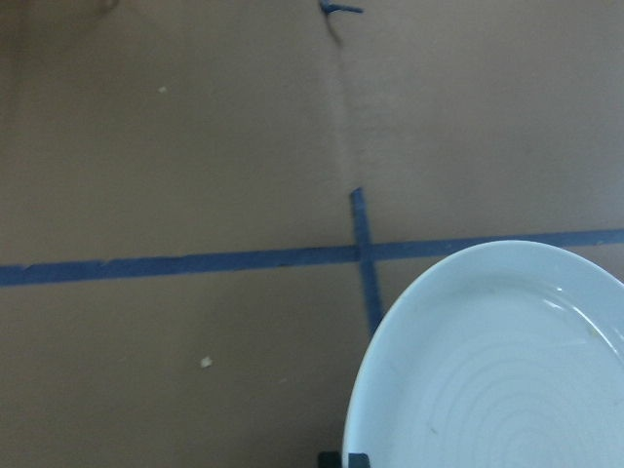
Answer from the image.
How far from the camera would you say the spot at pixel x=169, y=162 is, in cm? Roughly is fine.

Approximately 24 centimetres.

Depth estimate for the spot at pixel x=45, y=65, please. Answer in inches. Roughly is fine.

Looks like 10 inches.

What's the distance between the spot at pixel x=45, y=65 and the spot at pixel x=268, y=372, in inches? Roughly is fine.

Estimated: 8 inches.

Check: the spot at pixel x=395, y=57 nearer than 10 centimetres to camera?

no

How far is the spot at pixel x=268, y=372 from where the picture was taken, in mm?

It's about 215 millimetres away.

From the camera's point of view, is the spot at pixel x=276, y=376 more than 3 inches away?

yes

